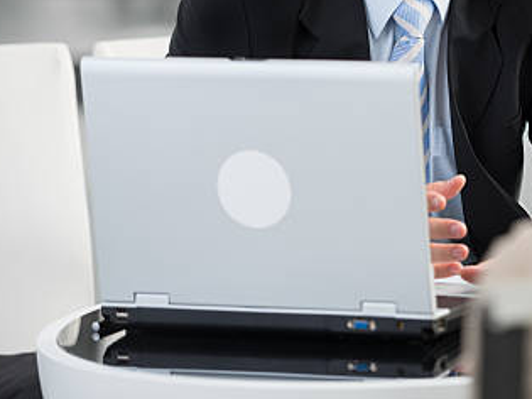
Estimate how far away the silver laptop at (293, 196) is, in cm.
345.6
